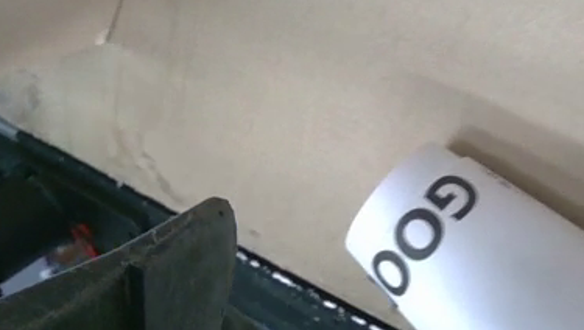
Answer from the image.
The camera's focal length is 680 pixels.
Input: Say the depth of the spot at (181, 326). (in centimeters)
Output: about 12.5 cm
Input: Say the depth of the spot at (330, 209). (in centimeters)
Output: about 37.4 cm
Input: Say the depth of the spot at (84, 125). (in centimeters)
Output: about 48.9 cm
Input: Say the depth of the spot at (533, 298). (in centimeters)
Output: about 23.4 cm
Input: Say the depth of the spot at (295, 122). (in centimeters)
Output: about 35.4 cm
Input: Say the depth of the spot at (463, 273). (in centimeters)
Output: about 25.3 cm
